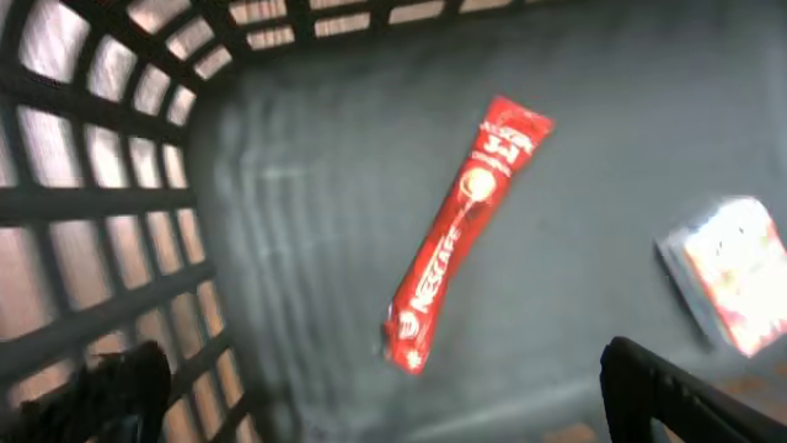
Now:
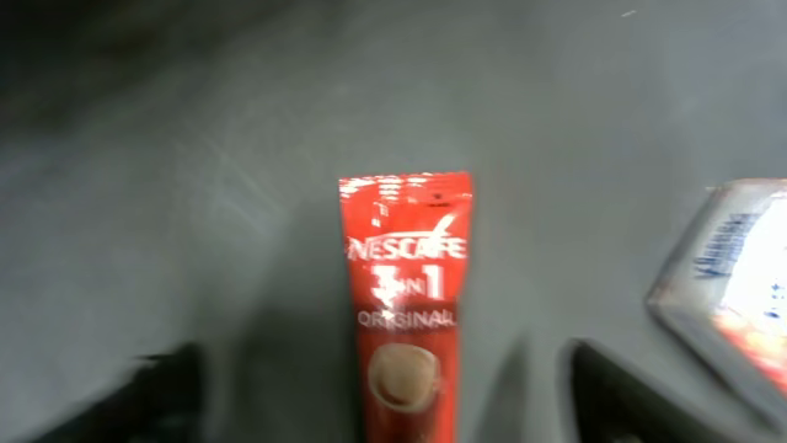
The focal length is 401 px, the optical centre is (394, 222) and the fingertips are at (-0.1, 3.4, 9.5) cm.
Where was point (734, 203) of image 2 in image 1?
[720, 206]
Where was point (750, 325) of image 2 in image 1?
[703, 255]
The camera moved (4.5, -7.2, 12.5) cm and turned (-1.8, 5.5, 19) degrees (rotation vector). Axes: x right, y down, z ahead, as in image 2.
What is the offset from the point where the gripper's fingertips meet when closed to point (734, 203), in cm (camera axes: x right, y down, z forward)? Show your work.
In image 1: (720, 206)
Lens distortion: small
With the camera's turn undone = (720, 206) rotated by (1.8, -5.5, -19) degrees = (640, 102)
Shift in y = 102 - 203 = -101 px
Pixels from centre = 102 - 222 = -120 px
Depth = (focal length × move down - pixels from centre × move ahead) / shift = (401 × (-7.2) - (-120) × 12.5) / (-101) = (-2887.2 - (-1500)) / (-101) = -1387.2 / (-101) = 13.7 cm
Right of the camera ≈ 11.8 cm
Down from the camera ≈ -0.7 cm
Offset = (right, down, depth) - fingertips = (11.8, -0.7, 13.7) - (-0.1, 3.4, 9.5) = (11.9, -4.1, 4.2) cm
Would closing now pinch that exact spot? no
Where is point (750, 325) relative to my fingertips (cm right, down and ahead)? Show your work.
In image 1: (703, 255)
Lens distortion: small
With the camera's turn undone = (703, 255) rotated by (1.8, -5.5, -19) degrees = (639, 151)
Shift in y = 151 - 325 = -174 px
Pixels from centre = 151 - 222 = -71 px
Depth = (focal length × move down - pixels from centre × move ahead) / shift = (401 × (-7.2) - (-71) × 12.5) / (-174) = (-2887.2 - (-887.5)) / (-174) = -1999.7 / (-174) = 11.5 cm
Right of the camera ≈ 10.4 cm
Down from the camera ≈ 3.0 cm
Offset = (right, down, depth) - fingertips = (10.4, 3.0, 11.5) - (-0.1, 3.4, 9.5) = (10.5, -0.4, 2.0) cm
Would closing now pinch that exact spot? no
